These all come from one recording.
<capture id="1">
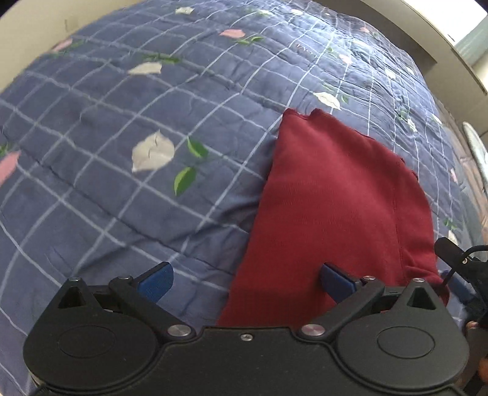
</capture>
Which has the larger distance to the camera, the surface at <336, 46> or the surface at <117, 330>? surface at <336, 46>
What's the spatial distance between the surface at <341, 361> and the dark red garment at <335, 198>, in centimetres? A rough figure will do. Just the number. 16
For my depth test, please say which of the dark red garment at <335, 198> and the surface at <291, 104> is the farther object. surface at <291, 104>
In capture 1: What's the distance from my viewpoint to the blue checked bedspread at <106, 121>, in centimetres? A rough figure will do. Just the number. 21
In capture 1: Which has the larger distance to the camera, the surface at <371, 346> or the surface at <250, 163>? surface at <250, 163>
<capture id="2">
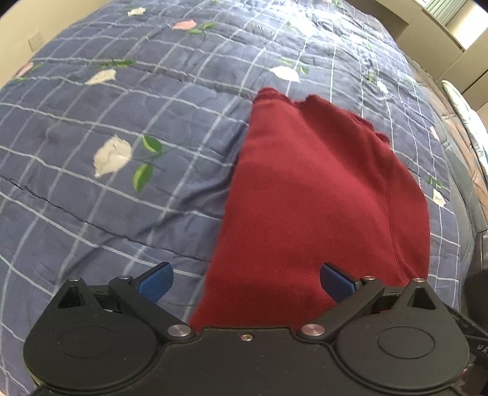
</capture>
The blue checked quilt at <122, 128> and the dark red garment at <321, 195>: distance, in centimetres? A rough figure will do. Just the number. 22
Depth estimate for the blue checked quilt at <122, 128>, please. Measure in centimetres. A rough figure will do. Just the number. 22
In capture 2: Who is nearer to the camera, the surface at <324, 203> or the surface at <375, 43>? surface at <324, 203>
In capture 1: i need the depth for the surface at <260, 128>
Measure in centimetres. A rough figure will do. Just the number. 27
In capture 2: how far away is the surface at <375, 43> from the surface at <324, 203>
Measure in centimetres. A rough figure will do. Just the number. 75
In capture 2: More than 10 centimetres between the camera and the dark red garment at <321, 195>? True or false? true
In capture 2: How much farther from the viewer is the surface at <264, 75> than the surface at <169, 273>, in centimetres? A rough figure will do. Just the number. 18
